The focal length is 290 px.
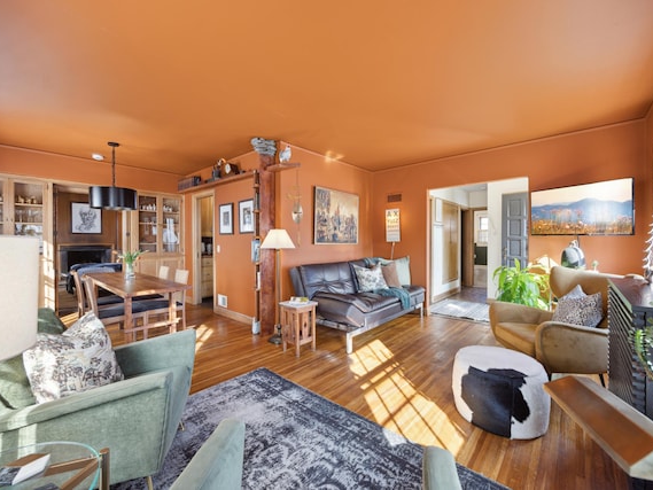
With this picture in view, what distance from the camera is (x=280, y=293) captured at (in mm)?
3970

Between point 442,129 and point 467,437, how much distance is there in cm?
318

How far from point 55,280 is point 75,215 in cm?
178

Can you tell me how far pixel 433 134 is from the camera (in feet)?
12.0

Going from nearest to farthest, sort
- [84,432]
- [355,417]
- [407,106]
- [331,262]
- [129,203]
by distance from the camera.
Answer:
[84,432]
[355,417]
[407,106]
[129,203]
[331,262]

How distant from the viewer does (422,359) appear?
9.93 ft

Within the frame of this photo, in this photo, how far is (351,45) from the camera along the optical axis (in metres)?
1.99

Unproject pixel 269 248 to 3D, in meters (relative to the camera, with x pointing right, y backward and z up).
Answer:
(-0.70, -3.61, -0.04)

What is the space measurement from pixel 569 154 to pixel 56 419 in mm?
5160

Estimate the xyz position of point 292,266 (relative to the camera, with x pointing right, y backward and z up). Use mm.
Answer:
(-485, -4179, -316)

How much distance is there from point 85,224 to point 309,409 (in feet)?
20.8

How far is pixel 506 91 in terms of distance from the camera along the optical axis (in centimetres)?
255

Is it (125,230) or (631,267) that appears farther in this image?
(125,230)

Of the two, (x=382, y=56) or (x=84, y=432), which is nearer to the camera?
(x=84, y=432)

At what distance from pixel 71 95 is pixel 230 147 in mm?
1753

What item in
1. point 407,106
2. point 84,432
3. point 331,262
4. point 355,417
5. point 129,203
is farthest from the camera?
point 331,262

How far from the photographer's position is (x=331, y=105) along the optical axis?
2897 millimetres

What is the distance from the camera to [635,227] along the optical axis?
10.1 ft

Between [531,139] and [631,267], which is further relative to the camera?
[531,139]

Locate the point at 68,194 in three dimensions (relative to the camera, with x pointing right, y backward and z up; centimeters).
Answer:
(-514, -596, 101)

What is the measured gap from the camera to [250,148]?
4.27 m

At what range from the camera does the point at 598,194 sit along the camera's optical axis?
319cm

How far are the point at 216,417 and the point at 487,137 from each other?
4.26 metres
